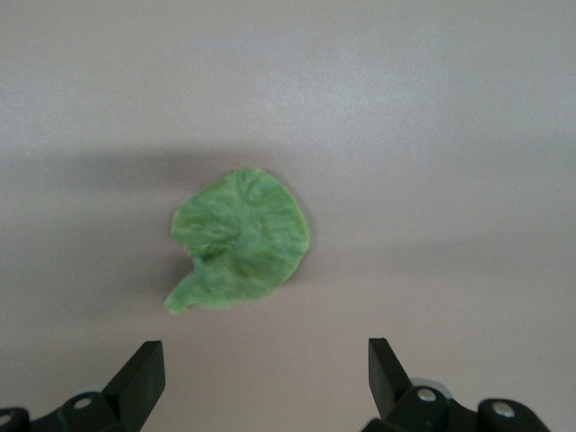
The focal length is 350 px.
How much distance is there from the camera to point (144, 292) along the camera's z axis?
0.31m

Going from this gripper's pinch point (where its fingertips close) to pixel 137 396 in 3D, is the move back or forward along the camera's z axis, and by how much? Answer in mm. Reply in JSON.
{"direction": "back", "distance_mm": 42}

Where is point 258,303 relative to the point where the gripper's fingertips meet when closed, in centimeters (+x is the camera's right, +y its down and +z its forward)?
(-1.8, 1.9, 15.2)

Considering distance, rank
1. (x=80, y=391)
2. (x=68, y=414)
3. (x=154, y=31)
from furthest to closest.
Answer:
(x=80, y=391) > (x=154, y=31) > (x=68, y=414)

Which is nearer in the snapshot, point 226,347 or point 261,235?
point 261,235

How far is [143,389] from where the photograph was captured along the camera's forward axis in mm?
127

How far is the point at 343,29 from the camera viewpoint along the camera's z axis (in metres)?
0.27

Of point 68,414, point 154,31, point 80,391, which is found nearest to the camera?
point 68,414

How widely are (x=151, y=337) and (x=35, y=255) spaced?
0.397 ft

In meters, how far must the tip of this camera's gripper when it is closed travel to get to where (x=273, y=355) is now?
0.18

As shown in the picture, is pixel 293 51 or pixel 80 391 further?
pixel 80 391

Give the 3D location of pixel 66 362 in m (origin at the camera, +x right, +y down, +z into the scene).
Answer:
(-0.206, 0.133, 0.317)

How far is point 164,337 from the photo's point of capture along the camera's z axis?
0.32 metres

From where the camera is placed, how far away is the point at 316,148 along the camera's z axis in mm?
288

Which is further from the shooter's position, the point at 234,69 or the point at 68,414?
the point at 234,69

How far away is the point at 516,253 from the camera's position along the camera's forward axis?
1.048 ft

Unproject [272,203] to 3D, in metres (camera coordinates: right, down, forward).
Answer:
(-0.015, -0.011, 0.293)

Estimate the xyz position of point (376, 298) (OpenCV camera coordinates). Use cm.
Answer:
(8.0, 7.5, 32.1)

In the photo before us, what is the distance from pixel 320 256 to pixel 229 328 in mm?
107

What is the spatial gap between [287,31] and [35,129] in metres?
0.21

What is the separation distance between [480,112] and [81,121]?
1.065 ft

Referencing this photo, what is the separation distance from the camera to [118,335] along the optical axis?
314mm

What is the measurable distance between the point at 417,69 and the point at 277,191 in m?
0.15

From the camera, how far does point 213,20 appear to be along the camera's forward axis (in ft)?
0.86

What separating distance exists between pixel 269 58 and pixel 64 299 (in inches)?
10.63

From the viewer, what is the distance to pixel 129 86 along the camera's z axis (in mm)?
269

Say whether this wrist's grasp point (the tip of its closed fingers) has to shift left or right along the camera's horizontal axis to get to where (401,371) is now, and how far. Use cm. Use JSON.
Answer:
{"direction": "right", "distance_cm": 4.9}
